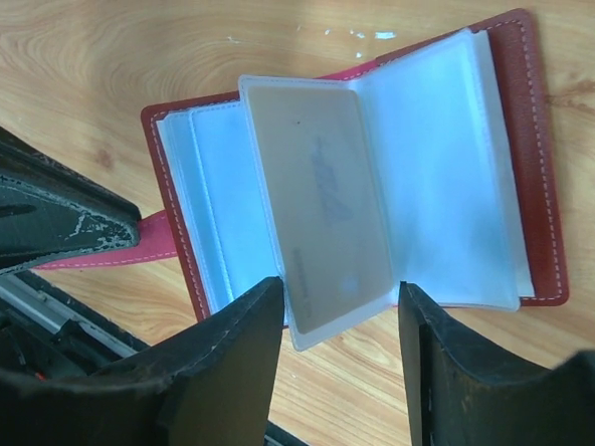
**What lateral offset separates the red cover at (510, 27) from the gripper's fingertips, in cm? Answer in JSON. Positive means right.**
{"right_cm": 5.8}

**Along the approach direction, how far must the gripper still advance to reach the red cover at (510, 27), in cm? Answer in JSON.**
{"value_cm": 6.6}

